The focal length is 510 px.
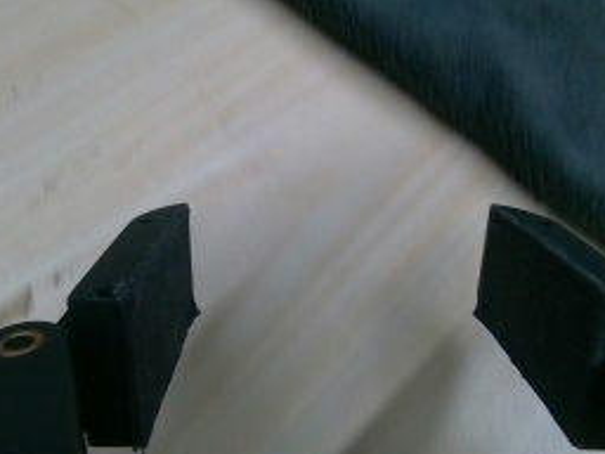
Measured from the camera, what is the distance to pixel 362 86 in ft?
0.47

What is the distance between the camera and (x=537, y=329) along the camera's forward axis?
0.08 m

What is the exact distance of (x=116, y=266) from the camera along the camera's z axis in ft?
0.24

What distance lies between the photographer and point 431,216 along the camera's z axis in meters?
0.13

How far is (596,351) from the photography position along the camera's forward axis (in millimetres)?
70

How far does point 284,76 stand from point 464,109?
0.165ft

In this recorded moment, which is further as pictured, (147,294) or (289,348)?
(289,348)

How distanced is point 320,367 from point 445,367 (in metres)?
0.03

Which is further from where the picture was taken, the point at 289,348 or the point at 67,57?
the point at 67,57

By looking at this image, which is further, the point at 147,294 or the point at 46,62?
the point at 46,62

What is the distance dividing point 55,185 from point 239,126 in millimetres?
49

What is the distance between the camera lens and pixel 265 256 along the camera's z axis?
0.398 feet

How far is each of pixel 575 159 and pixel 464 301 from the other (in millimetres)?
46

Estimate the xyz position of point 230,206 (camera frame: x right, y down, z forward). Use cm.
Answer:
(-1.8, -0.5, 12.6)

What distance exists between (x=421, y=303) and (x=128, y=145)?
84 millimetres

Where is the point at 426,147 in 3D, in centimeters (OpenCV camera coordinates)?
(3.3, -2.1, 13.6)

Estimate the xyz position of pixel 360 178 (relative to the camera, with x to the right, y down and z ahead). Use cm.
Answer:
(1.5, -1.2, 13.1)

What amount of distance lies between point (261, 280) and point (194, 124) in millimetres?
48

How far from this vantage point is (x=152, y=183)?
12.8 centimetres

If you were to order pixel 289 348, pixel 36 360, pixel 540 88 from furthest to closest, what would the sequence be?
pixel 540 88, pixel 289 348, pixel 36 360

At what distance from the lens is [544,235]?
0.08 m

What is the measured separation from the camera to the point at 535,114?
12.8 centimetres

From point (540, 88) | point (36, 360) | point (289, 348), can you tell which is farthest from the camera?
point (540, 88)
